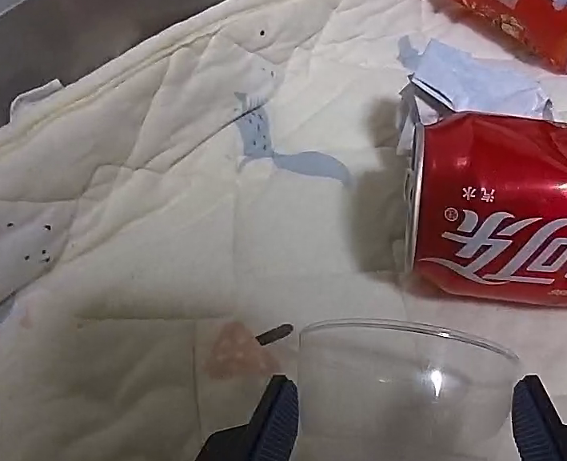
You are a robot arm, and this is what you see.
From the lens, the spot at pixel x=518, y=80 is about 18.7 cm away.
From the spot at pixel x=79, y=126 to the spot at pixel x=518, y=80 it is 17.7 cm.
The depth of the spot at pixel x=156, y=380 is 16.5 cm.
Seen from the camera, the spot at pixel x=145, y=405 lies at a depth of 15.9 cm.
